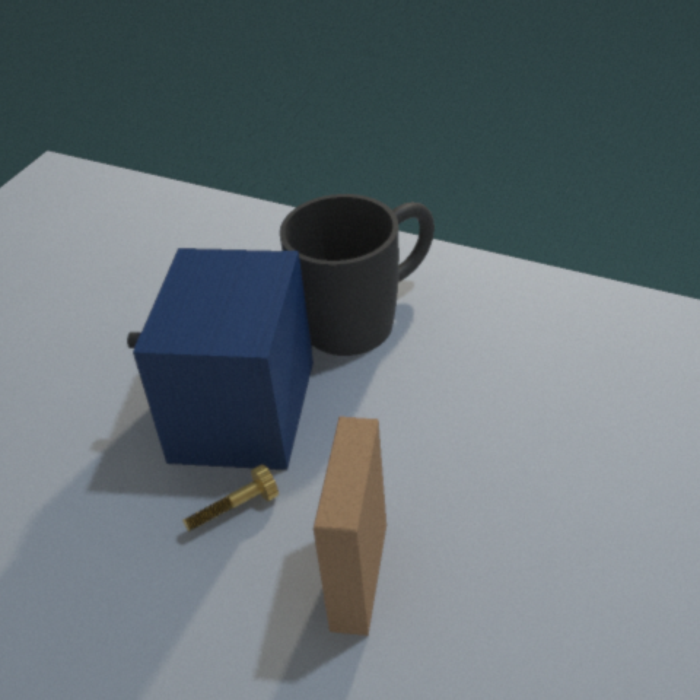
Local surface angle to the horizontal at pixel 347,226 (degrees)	88
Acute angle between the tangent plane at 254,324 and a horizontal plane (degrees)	0
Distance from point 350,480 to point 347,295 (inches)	6.6
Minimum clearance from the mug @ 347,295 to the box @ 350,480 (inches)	4.9
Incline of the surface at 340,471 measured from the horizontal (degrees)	0
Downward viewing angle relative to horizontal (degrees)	43
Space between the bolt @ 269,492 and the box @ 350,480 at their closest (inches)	1.7
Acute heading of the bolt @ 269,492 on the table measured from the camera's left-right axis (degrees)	33
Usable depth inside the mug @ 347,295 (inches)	2.8
